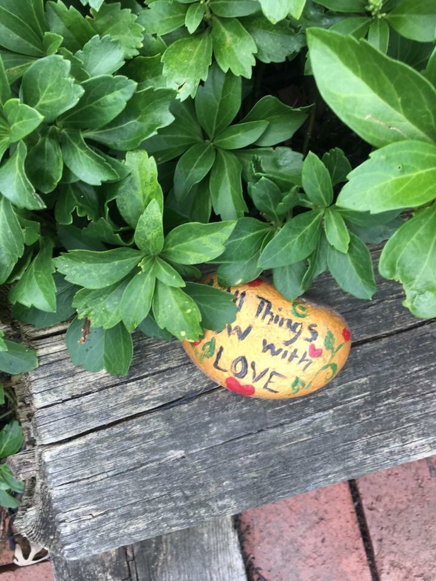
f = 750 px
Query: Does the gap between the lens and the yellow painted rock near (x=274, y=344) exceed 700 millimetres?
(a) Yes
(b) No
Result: b
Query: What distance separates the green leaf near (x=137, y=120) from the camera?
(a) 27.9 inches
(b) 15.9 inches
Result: b
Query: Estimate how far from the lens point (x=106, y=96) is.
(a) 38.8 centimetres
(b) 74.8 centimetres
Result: a
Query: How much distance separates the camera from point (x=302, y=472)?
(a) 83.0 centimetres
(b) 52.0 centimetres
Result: b
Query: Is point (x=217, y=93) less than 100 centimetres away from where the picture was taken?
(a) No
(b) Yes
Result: b
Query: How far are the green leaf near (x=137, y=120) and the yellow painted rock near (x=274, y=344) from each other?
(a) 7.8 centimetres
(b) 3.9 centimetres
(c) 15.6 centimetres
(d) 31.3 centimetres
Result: c
